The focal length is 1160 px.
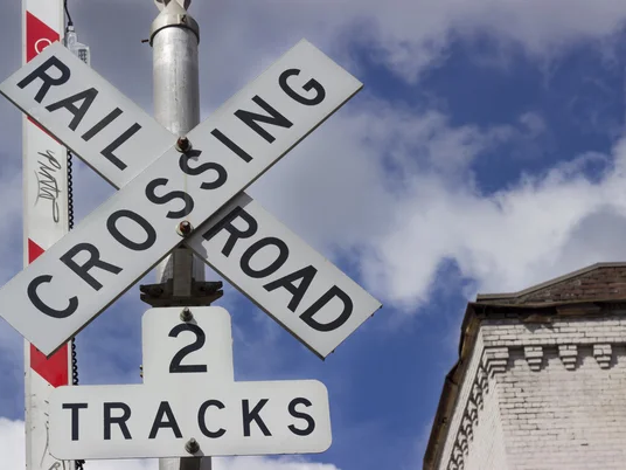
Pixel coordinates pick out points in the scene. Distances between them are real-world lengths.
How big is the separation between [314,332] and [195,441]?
1.91 feet

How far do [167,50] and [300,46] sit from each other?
0.53m

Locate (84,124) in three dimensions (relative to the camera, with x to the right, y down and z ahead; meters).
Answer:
(-0.87, -0.42, 4.38)

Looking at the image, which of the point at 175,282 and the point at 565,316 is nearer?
the point at 175,282

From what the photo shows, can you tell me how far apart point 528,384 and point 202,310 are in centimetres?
1284

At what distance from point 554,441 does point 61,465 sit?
28.2ft

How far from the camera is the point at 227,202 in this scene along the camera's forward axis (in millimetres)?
4244

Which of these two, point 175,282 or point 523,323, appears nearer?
point 175,282

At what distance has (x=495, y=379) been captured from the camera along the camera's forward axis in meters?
16.4

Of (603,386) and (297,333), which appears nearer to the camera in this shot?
(297,333)

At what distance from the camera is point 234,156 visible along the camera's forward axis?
4.33 metres

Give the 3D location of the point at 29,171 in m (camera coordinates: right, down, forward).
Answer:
(-2.64, -0.59, 10.76)

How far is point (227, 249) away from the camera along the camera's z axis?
4189 mm

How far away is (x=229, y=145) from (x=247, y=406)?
3.32ft

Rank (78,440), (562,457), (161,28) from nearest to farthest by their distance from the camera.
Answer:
(78,440), (161,28), (562,457)

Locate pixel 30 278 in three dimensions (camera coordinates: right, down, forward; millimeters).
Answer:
(-991, 154, 4055)

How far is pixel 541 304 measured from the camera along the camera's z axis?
16370 millimetres

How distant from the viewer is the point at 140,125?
4.36m

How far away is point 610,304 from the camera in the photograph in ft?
53.8

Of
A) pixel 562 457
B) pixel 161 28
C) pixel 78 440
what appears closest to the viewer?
pixel 78 440

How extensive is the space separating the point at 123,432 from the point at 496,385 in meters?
13.0

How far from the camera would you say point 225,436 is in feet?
12.7

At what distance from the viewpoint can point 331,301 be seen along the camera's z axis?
13.7 feet
